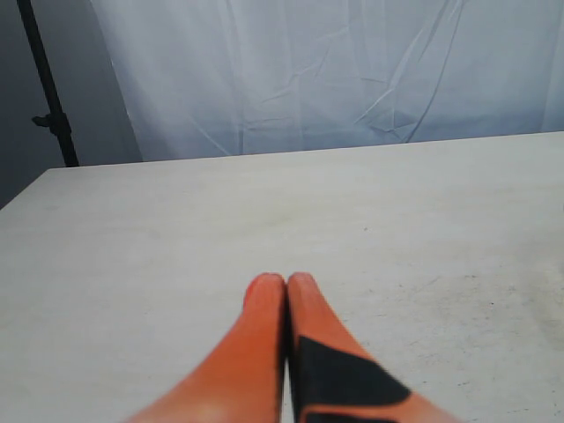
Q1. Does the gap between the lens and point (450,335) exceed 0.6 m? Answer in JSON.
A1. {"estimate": false}

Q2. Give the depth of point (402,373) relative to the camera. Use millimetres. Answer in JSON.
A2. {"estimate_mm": 310}

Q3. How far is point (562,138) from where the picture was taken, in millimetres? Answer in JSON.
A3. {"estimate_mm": 619}

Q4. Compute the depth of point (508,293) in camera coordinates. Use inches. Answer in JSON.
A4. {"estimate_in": 14.6}

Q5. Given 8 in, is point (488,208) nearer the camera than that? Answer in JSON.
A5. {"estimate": false}

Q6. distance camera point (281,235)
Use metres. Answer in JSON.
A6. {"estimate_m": 0.468}

